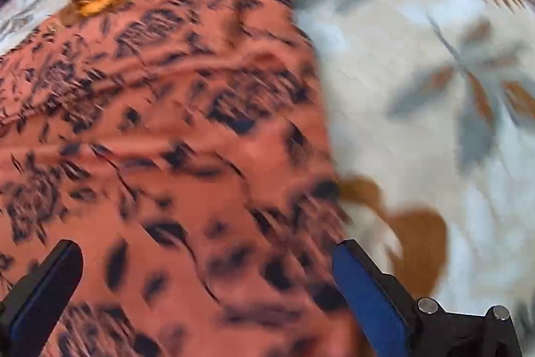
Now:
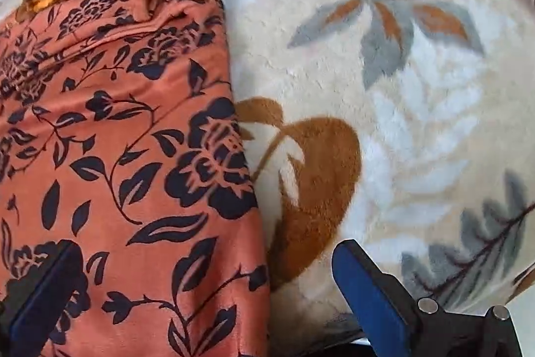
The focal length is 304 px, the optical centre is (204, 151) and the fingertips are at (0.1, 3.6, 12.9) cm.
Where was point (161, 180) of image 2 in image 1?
[256, 264]
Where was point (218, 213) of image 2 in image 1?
[318, 308]
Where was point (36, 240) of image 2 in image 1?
[97, 301]
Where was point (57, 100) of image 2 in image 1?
[122, 140]
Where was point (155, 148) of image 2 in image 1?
[249, 224]
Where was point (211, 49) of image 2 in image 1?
[312, 111]
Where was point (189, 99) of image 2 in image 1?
[288, 171]
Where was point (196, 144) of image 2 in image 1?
[296, 228]
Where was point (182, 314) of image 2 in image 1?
out of view
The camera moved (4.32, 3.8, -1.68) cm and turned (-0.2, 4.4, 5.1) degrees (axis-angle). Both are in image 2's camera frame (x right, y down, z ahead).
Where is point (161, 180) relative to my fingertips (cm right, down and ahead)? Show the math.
Same point in image 1: (256, 264)
Lens distortion: small
Corrected for the turn = (256, 264) rotated by (0.2, -4.4, -5.1) degrees = (242, 258)
Disparity in x = 242 - 161 = 81 px
Pixels from centre = 242 - 204 = 38 px
Depth = (focal length · move right - pixels from centre · move ahead) / disparity = (304 · 4.32 - 38 · (-1.68)) / 81 = (1313.28 - (-63.84)) / 81 = 1377.12 / 81 = 17.0 cm
Right of the camera = (x - centre x) · depth / focal length = (161 - 204) · 17.0 / 304 = -2.4 cm
Down from the camera = (y - centre y) · depth / focal length = (180 - 151) · 17.0 / 304 = 1.6 cm
From the fingertips = (right, down, depth) - fingertips = (-2.4, 1.6, 17.0) - (0.1, 3.6, 12.9) = (-2.5, -2.0, 4.1) cm
Between the fingers? no
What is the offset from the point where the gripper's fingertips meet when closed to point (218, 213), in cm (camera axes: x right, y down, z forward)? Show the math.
Same point in image 1: (318, 308)
Lens distortion: too large to triangulate
Depth by eye ≈ 14.0 cm
Right of the camera = (x - centre x) · depth / focal length = (218 - 204) · 14.0 / 304 = 0.6 cm
Down from the camera = (y - centre y) · depth / focal length = (213 - 151) · 14.0 / 304 = 2.9 cm
From the fingertips = (right, down, depth) - fingertips = (0.6, 2.9, 14.0) - (0.1, 3.6, 12.9) = (0.5, -0.7, 1.1) cm
Between the fingers? maybe
